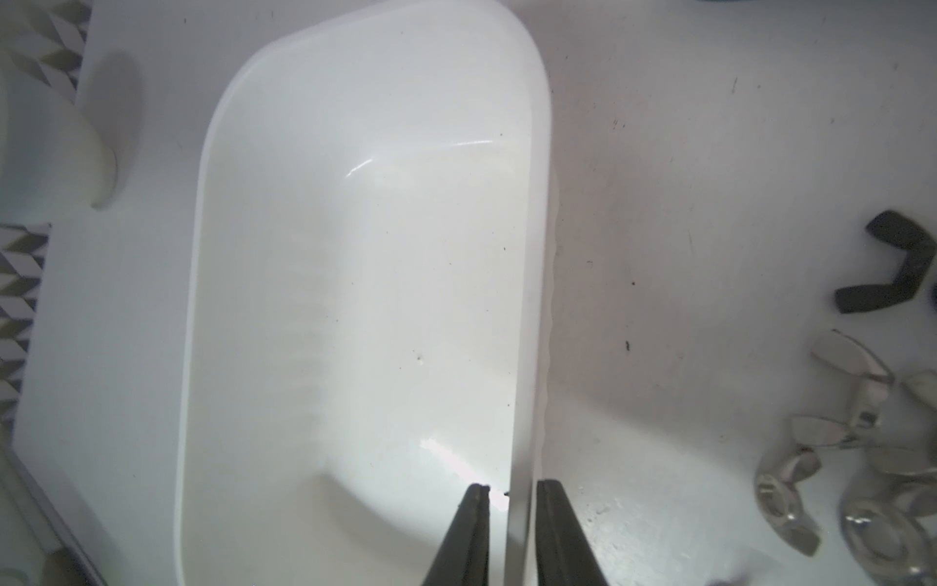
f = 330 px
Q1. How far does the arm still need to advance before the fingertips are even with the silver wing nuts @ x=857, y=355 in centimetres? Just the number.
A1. 2.9

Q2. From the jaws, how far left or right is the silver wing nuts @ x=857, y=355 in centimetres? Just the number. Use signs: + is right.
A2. +12.2

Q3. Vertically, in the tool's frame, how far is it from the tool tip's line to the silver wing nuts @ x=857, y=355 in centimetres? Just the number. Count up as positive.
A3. +2.4

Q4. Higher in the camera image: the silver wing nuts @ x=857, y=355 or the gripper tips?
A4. the silver wing nuts @ x=857, y=355

